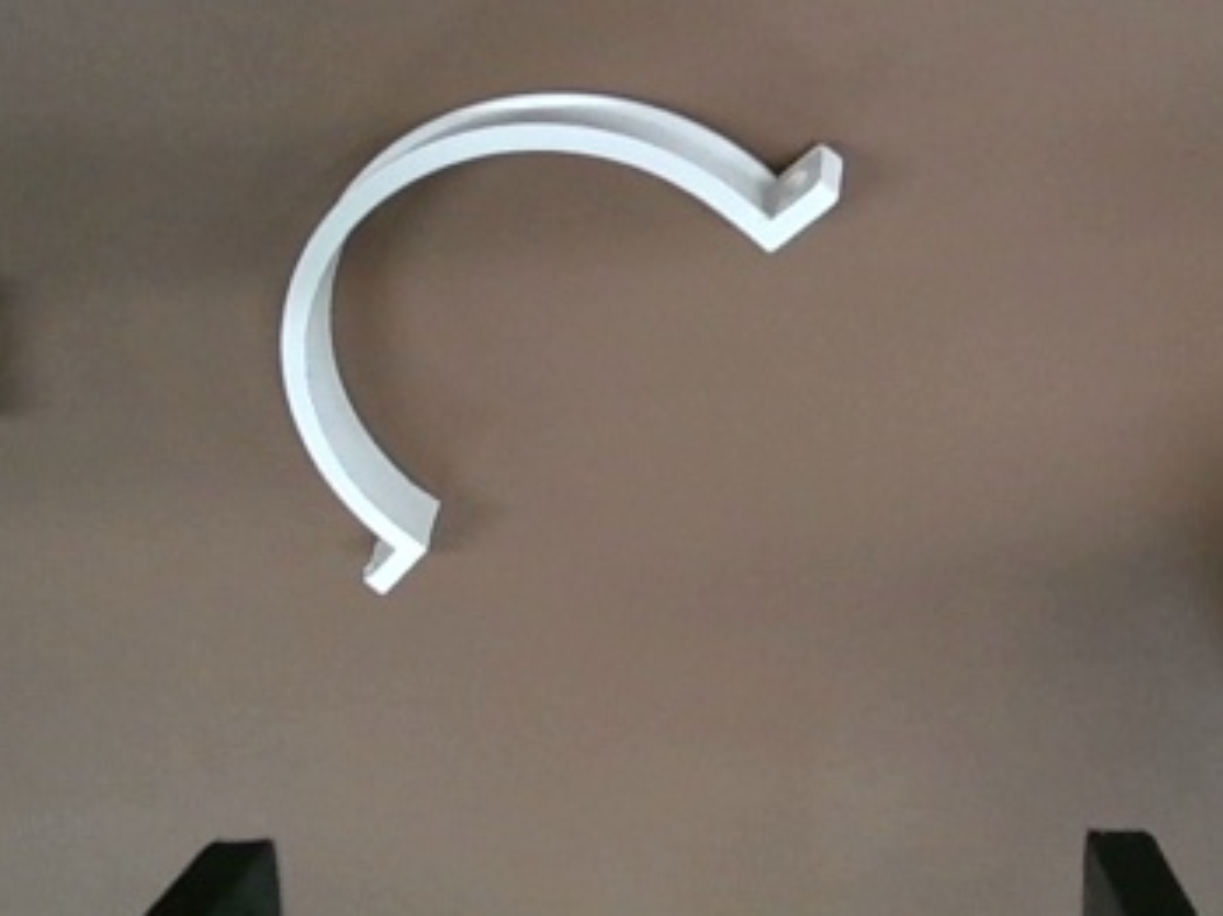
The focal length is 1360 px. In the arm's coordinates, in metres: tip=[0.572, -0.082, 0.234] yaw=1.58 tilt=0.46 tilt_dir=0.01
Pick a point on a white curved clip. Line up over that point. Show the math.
White curved clip: pixel (316, 316)
Where the gripper would land: (730, 117)
Gap right in the image ≈ -0.119 m
Gap up in the image ≈ -0.052 m
Image right, in the arm's axes = (cos(yaw), sin(yaw)) = (cos(1.58), sin(1.58)) = (-0.009, 1.000)
Image up, in the arm's axes = (-sin(yaw), cos(yaw)) = (-1.000, -0.009)
Move = gap right × image right + gap up × image up = -0.119 × (-0.009, 1.000) + (-0.052) × (-1.000, -0.009) = (0.053, -0.119) m
Target = tip + move = (0.572, -0.082) + (0.053, -0.119) = (0.625, -0.201) m
Distance to move = √(0.053² + (-0.119)²) = 0.130 m
Already lined up (within 0.02 m)? 0.130 ≥ 0.02, so no
